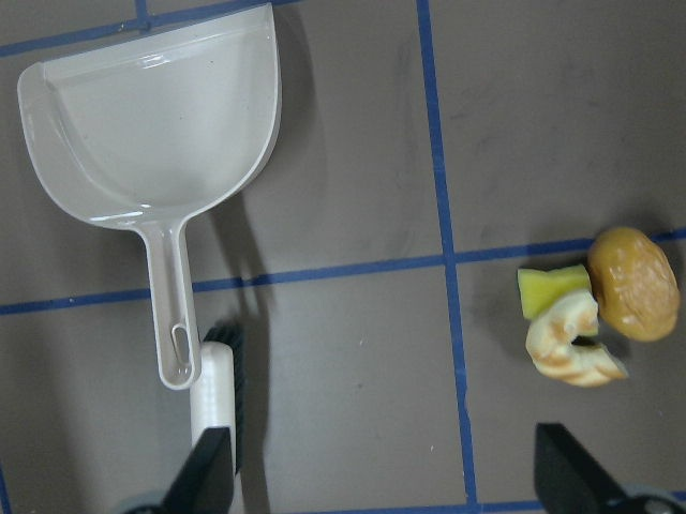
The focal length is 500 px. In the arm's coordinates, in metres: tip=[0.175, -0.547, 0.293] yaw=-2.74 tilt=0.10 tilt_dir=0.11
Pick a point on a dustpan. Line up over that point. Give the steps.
Dustpan: at (148, 129)
Going straight down, the gripper lands at: (391, 297)
Offset right in the image: about -0.214 m
Offset up in the image: about 0.157 m
Image right, in the arm's axes = (cos(yaw), sin(yaw)) = (cos(-2.74), sin(-2.74)) = (-0.920, -0.391)
Image up, in the arm's axes = (-sin(yaw), cos(yaw)) = (0.391, -0.920)
Move = offset right * image right + offset up * image up = -0.214 * (-0.920, -0.391) + 0.157 * (0.391, -0.920) = (0.258, -0.061) m
New position = tip + move = (0.175, -0.547) + (0.258, -0.061) = (0.433, -0.608) m
Distance to move = sqrt(0.258^2 + (-0.061)^2) = 0.265 m
Lined up to begin with (within 0.02 m)? 0.265 >= 0.02, so no
